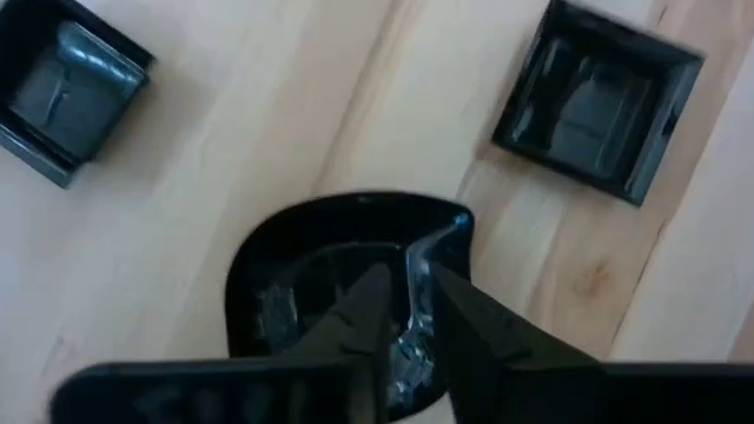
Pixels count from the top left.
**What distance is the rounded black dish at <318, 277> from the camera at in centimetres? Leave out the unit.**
13.9

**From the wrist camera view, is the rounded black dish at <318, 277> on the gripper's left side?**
yep

